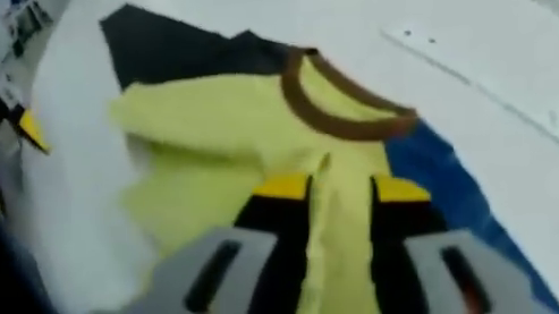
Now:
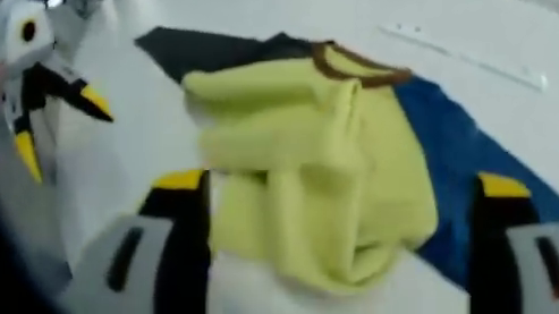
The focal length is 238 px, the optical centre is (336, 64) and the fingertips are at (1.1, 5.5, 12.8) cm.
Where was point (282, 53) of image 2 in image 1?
[245, 65]
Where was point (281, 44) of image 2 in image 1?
[247, 49]
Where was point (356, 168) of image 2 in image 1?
[312, 280]
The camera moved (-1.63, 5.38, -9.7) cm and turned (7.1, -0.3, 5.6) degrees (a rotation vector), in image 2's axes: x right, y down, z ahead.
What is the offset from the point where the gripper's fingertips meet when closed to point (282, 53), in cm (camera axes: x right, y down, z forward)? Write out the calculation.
Same point in image 1: (245, 65)
Lens distortion: small
With the camera's turn undone = (245, 65) rotated by (-7.1, 0.3, -5.6) degrees = (247, 104)
Disparity in y = 104 - 53 = 51 px
Pixels from centre = 104 - 64 = 40 px
Depth = (focal length * move down - pixels from centre * move ahead) / disparity = (238 * 5.38 - 40 * (-9.7)) / 51 = (1280.44 - (-388)) / 51 = 1668.44 / 51 = 32.7 cm
Right of the camera = (x - centre x) * depth / focal length = (282 - 336) * 32.7 / 238 = -7.4 cm
Down from the camera = (y - centre y) * depth / focal length = (53 - 64) * 32.7 / 238 = -1.5 cm
From the fingertips = (right, down, depth) - fingertips = (-7.4, -1.5, 32.7) - (1.1, 5.5, 12.8) = (-8.5, -7.0, 19.9) cm
Between the fingers? no
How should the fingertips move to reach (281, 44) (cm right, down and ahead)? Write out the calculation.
Same point in image 1: (247, 49)
Lens distortion: small
With the camera's turn undone = (247, 49) rotated by (-7.1, 0.3, -5.6) degrees = (249, 87)
Disparity in y = 87 - 44 = 43 px
Pixels from centre = 87 - 64 = 23 px
Depth = (focal length * move down - pixels from centre * move ahead) / disparity = (238 * 5.38 - 23 * (-9.7)) / 43 = (1280.44 - (-223.1)) / 43 = 1503.54 / 43 = 35.0 cm
Right of the camera = (x - centre x) * depth / focal length = (281 - 336) * 35.0 / 238 = -8.1 cm
Down from the camera = (y - centre y) * depth / focal length = (44 - 64) * 35.0 / 238 = -2.9 cm
From the fingertips = (right, down, depth) - fingertips = (-8.1, -2.9, 35.0) - (1.1, 5.5, 12.8) = (-9.2, -8.4, 22.2) cm
Between the fingers? no
